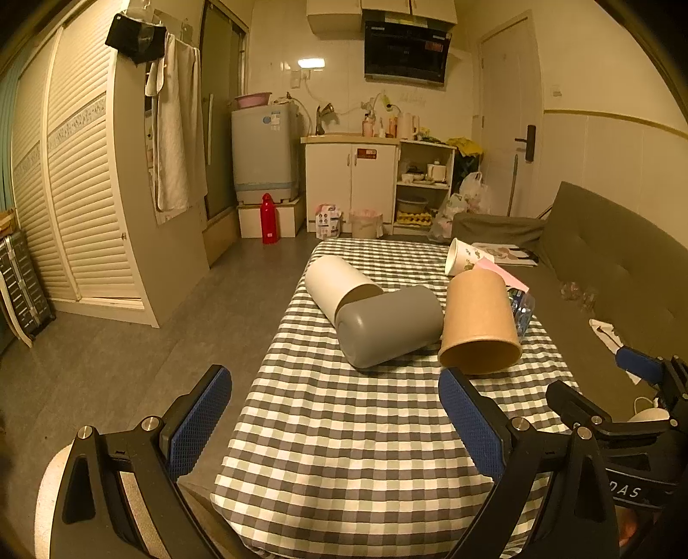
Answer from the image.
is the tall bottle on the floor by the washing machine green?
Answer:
no, that bottle is red.
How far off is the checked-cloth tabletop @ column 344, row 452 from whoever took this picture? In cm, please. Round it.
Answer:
19 cm
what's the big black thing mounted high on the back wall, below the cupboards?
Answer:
a range hood
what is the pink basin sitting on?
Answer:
it's on top of the washing machine.
